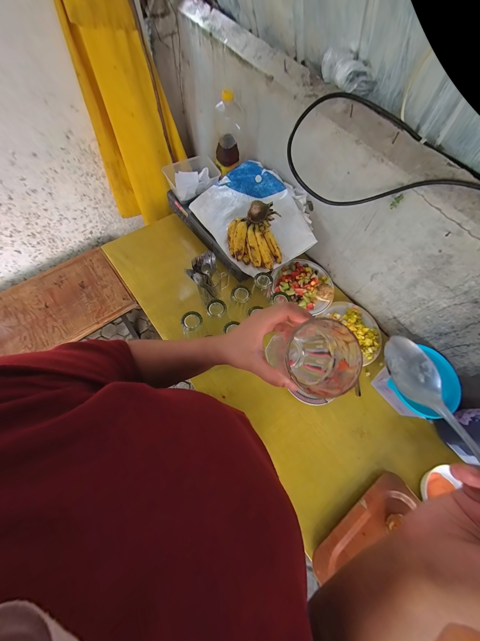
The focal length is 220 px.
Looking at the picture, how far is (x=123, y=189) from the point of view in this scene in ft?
3.21

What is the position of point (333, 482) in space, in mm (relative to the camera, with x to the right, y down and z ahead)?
(246, 425, 585)

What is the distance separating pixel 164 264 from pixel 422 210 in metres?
0.73

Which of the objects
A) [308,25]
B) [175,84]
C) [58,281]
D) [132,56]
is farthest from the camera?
[58,281]

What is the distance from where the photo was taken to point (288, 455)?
60.2 centimetres

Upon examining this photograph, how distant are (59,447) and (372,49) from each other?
0.82 meters

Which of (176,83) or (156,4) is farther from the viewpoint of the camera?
(176,83)

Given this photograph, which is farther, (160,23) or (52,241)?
(52,241)

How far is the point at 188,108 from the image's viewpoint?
0.95m

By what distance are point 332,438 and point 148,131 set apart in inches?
47.50

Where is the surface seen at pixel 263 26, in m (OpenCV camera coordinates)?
(0.065, -0.809, 0.616)

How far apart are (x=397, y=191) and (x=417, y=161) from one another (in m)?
0.06

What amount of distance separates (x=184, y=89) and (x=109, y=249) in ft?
2.33

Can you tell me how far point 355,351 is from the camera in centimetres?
23.6

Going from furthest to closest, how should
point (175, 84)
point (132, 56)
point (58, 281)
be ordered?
point (58, 281), point (175, 84), point (132, 56)

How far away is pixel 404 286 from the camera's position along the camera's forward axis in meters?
0.62

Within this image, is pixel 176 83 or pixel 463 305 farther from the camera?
pixel 176 83

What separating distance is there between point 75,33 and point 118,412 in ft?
3.02

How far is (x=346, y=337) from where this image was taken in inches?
9.53

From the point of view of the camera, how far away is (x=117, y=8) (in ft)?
1.80

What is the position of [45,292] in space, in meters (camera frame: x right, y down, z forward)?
(-0.875, -0.125, 1.002)

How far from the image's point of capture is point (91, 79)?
2.117ft

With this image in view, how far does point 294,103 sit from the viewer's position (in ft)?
1.86
